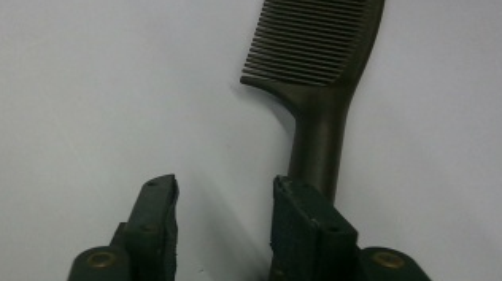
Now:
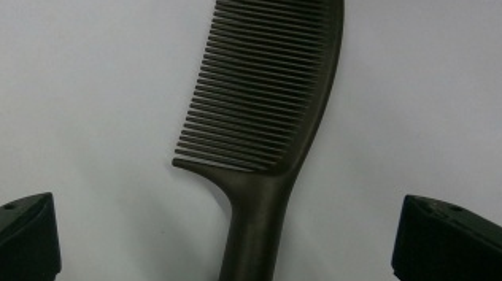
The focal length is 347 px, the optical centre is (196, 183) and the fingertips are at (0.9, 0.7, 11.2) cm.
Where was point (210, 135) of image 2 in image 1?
[274, 57]
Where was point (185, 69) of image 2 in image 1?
[252, 1]
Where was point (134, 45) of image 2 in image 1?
out of view
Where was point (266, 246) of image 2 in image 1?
[331, 147]
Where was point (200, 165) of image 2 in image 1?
[266, 82]
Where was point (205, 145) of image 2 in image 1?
[269, 65]
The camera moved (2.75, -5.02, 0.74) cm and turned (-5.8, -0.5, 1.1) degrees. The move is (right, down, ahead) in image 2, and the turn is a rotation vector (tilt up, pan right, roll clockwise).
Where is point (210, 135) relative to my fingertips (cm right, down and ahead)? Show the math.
In image 1: (274, 57)
Lens distortion: small
Without the rotation = (274, 57) rotated by (5.8, 0.5, -1.1) degrees = (278, 14)
Parallax in y = 14 - 135 = -121 px
Pixels from centre = 14 - 183 = -169 px
Depth = (focal length * move down - pixels from centre * move ahead) / parallax = (347 * (-5.02) - (-169) * 0.74) / (-121) = (-1741.94 - (-125.06)) / (-121) = -1616.88 / (-121) = 13.4 cm
Right of the camera = (x - centre x) * depth / focal length = (210 - 196) * 13.4 / 347 = 0.5 cm
Down from the camera = (y - centre y) * depth / focal length = (135 - 183) * 13.4 / 347 = -1.9 cm
From the fingertips = (right, down, depth) - fingertips = (0.5, -1.9, 13.4) - (0.9, 0.7, 11.2) = (-0.4, -2.6, 2.2) cm
Between the fingers? no
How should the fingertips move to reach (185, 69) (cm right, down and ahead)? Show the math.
In image 1: (252, 1)
Lens distortion: small
Without the rotation = (252, 1) rotated by (5.8, 0.5, -1.1) degrees = (255, -48)
Parallax in y = -48 - 69 = -117 px
Pixels from centre = -48 - 183 = -231 px
Depth = (focal length * move down - pixels from centre * move ahead) / parallax = (347 * (-5.02) - (-231) * 0.74) / (-117) = (-1741.94 - (-170.94)) / (-117) = -1571 / (-117) = 13.4 cm
Right of the camera = (x - centre x) * depth / focal length = (185 - 196) * 13.4 / 347 = -0.4 cm
Down from the camera = (y - centre y) * depth / focal length = (69 - 183) * 13.4 / 347 = -4.4 cm
From the fingertips = (right, down, depth) - fingertips = (-0.4, -4.4, 13.4) - (0.9, 0.7, 11.2) = (-1.3, -5.1, 2.2) cm
Between the fingers? no
